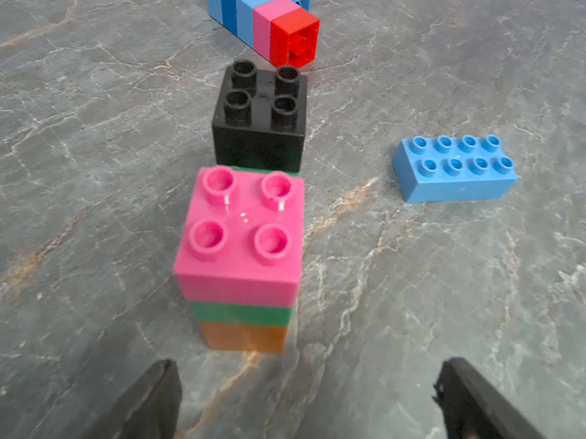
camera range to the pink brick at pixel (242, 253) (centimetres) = 8.8
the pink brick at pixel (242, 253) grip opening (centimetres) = 3.1
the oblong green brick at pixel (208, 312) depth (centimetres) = 10.5
